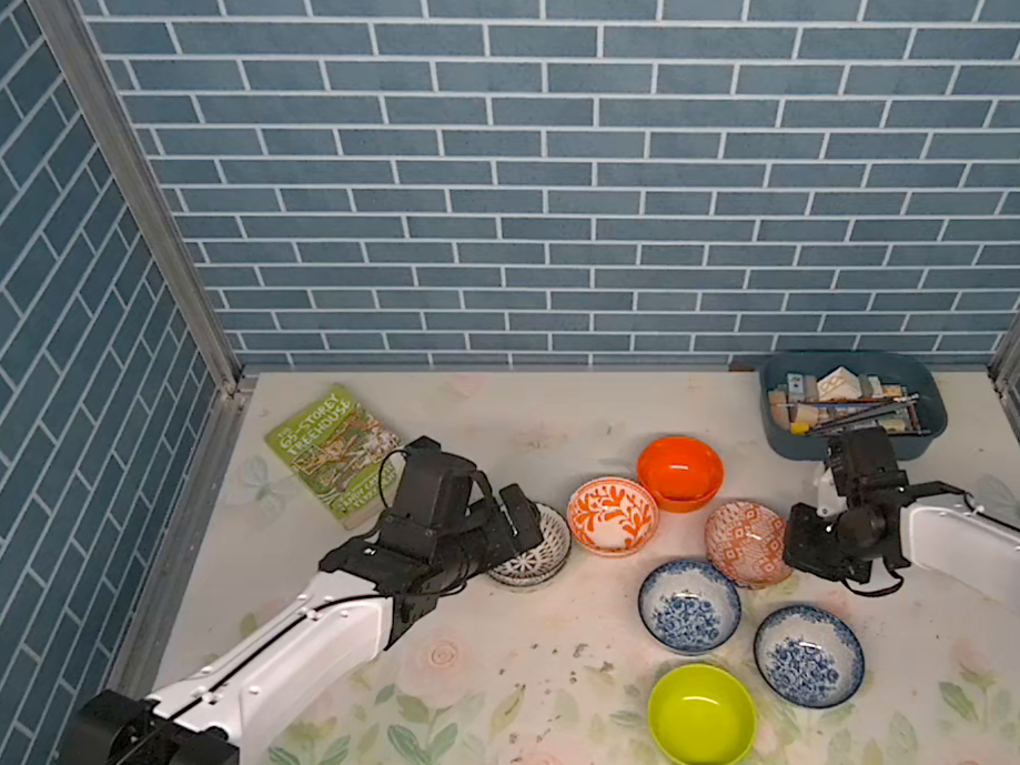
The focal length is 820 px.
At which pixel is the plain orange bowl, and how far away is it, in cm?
(678, 473), 108.6 cm
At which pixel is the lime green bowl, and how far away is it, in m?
(705, 717), 0.893 m
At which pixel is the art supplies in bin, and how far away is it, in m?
(840, 401), 1.167 m
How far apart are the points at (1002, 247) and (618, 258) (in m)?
0.522
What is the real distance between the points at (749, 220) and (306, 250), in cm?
59.4
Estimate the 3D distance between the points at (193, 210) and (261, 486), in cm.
36.9
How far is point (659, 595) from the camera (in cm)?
96.5
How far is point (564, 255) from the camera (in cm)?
111.1
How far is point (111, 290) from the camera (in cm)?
97.4
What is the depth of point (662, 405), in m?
1.198
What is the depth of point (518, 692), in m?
0.915
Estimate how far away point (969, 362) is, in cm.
127.5
